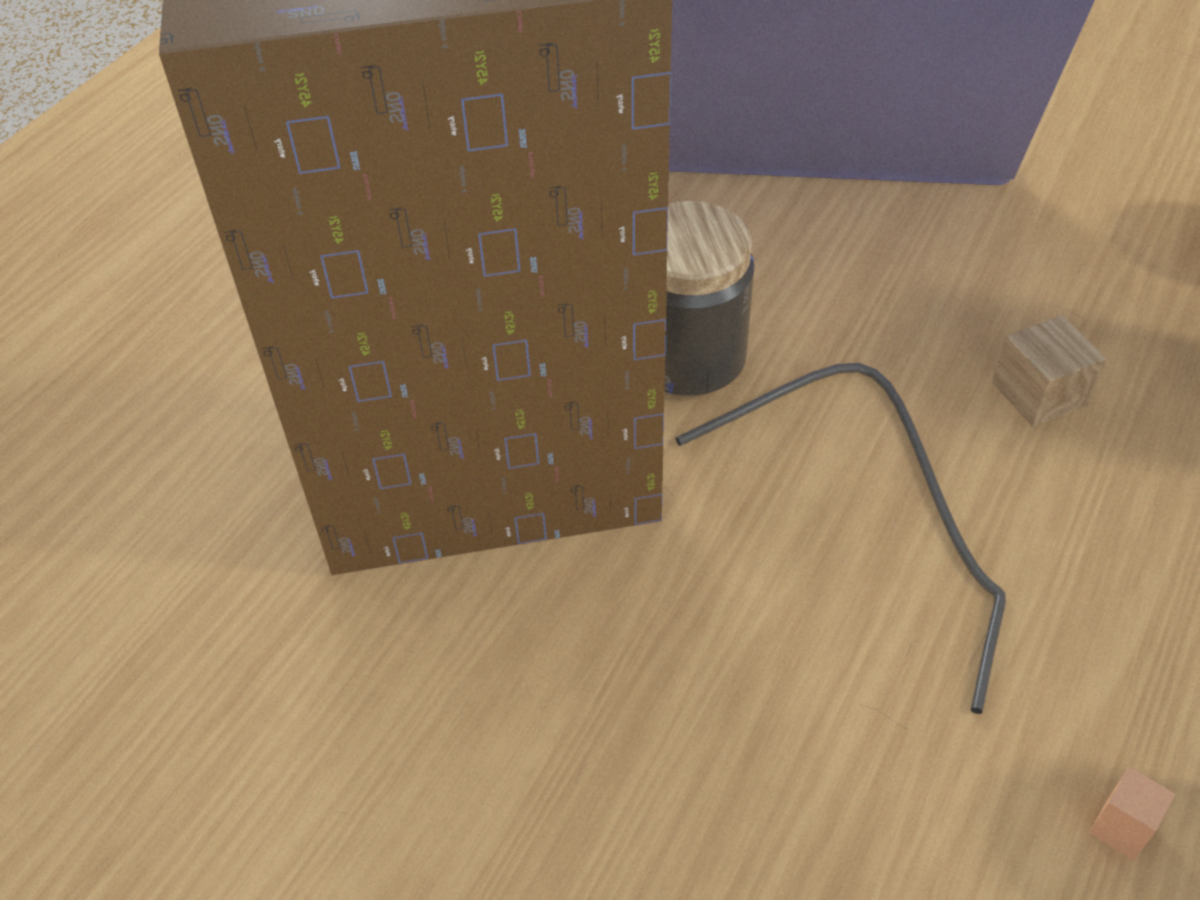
### Which sits in front relative to the camera, the block @ (x=1132, y=813) or the jar @ (x=706, y=297)? Reply in plain English.
Going with the block.

### Relative to the camera, is the laptop @ (x=865, y=86) farther off than the spot at (x=352, y=23)? Yes or no?
Yes.

### For this image, determine the depth of the spot at (x=1113, y=849). Reply in plain English.
The spot at (x=1113, y=849) sits about 0.561 m away.

### the camera and the spot at (x=591, y=68) less than 1 m apart? Yes or no?
Yes.

